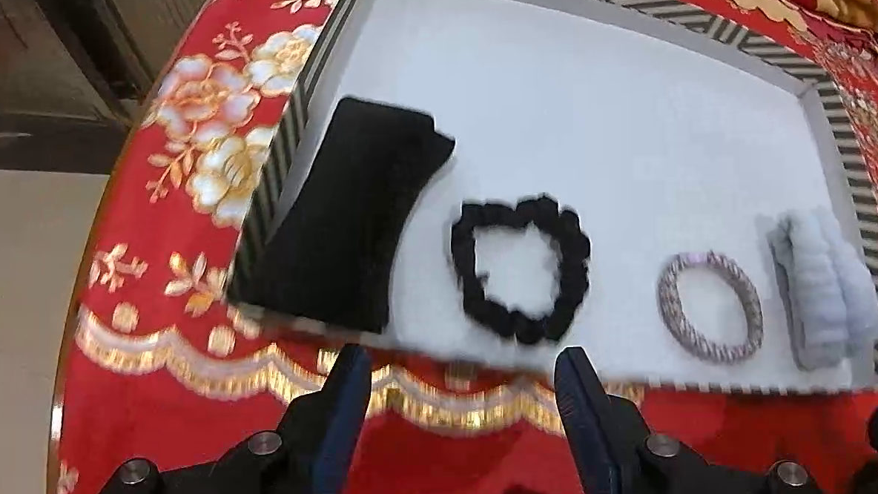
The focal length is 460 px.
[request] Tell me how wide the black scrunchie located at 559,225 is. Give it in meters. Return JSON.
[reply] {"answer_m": 0.054}
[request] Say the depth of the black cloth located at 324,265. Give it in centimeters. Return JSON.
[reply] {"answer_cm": 15.0}
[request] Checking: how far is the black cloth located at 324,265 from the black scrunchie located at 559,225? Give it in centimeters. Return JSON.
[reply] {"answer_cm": 9.9}
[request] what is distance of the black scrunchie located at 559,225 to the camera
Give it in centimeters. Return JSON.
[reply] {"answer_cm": 19.3}
